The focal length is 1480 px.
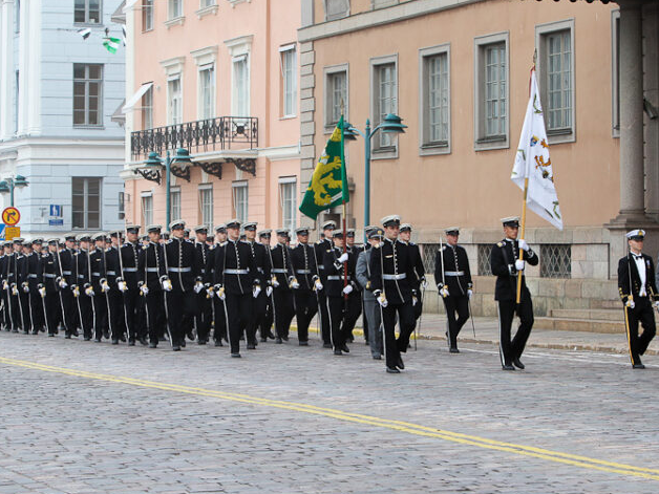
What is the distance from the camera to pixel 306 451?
1065 cm

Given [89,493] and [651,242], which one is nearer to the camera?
[89,493]

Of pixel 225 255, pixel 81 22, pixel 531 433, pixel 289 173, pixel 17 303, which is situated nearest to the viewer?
pixel 531 433

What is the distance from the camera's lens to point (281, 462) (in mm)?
10154

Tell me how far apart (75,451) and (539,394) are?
5406mm

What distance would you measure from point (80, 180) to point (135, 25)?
10.1 m

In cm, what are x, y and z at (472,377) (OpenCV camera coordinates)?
(161, 147, 1664)

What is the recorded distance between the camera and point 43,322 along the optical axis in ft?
99.0

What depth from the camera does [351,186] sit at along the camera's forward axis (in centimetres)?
3438

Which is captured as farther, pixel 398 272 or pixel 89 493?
pixel 398 272

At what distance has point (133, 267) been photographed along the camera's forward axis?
81.6ft

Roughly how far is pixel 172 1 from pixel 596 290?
23.3 m

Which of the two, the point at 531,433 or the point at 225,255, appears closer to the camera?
the point at 531,433

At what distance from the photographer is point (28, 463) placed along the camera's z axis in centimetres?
1022

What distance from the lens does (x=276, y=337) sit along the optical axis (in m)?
24.2

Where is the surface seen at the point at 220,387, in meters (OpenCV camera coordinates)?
(-1.15, 1.48, 15.57)

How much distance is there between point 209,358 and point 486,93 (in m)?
12.0

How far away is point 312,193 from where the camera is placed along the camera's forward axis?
25.7 metres

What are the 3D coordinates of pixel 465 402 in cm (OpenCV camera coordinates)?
(127, 145, 1379)

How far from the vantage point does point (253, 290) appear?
21.2 metres

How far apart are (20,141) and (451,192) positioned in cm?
2933

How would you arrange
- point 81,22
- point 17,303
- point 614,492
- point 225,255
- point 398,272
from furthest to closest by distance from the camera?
point 81,22 > point 17,303 > point 225,255 > point 398,272 > point 614,492

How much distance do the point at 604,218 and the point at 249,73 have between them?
15.9 meters
